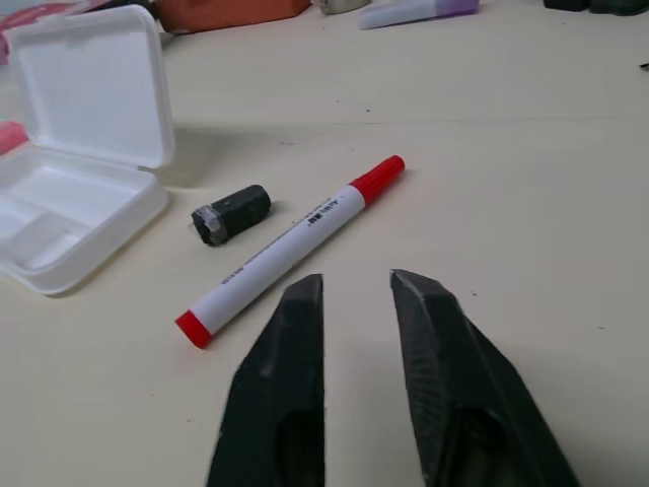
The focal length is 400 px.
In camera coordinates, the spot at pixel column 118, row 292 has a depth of 0.20 meters.
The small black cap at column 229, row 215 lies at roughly 0.20 meters from the camera.
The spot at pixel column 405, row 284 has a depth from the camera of 0.09 meters.
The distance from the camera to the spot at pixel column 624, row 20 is 0.29 meters.
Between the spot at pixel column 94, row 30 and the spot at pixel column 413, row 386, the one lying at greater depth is the spot at pixel column 94, row 30.
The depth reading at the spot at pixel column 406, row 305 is 0.09 meters.
